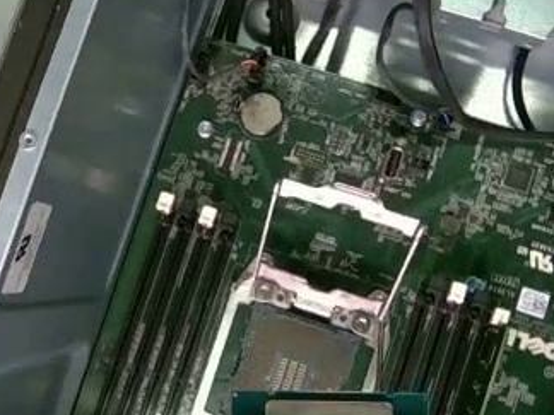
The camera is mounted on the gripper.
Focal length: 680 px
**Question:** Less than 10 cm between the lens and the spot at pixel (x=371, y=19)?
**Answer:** no

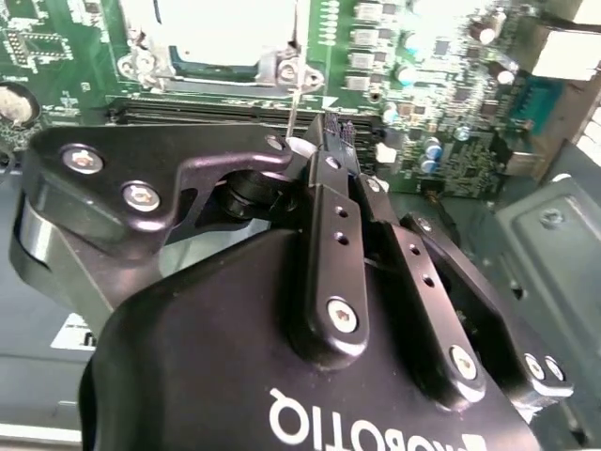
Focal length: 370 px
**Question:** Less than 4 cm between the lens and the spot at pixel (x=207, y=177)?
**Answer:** no

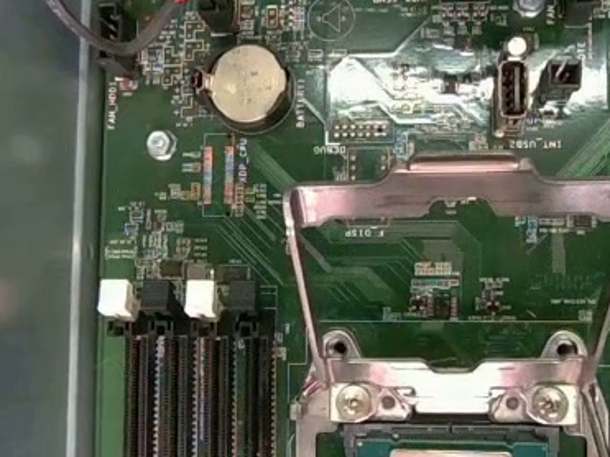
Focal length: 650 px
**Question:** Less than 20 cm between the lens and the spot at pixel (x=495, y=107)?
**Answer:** yes

